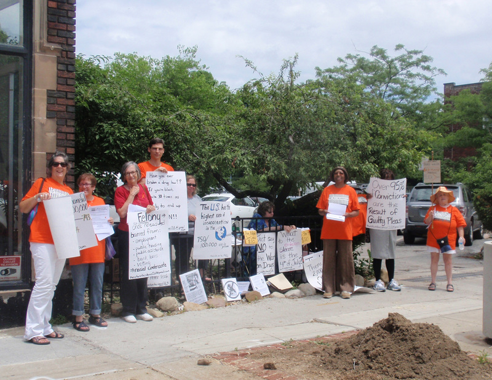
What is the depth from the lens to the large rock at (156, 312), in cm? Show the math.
Edges: (147, 307), (161, 317)
Physical size across the view ≈ 20.9 cm
Size in the image = sqrt((161 - 147)^2 + (317 - 307)^2) = 17 px
Focal length ≈ 500 px
Distance = focal length * physical size / size in the image = 500 * 20.9 / 17 = 614.7 cm
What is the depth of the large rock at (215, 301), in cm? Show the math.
Edges: (206, 302), (226, 302)
Physical size across the view ≈ 26.4 cm
Size in the image = 226 - 206 = 20 px
Distance = focal length * physical size / size in the image = 500 * 26.4 / 20 = 660.0 cm
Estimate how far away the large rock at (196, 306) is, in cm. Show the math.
Edges: (183, 306), (207, 306)
Physical size across the view ≈ 31.5 cm
Size in the image = 207 - 183 = 24 px
Distance = focal length * physical size / size in the image = 500 * 31.5 / 24 = 656.2 cm
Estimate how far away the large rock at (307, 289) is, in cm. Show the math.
Edges: (301, 283), (314, 295)
Physical size across the view ≈ 26.0 cm
Size in the image = sqrt((314 - 301)^2 + (295 - 283)^2) = 18 px
Distance = focal length * physical size / size in the image = 500 * 26.0 / 18 = 722.2 cm
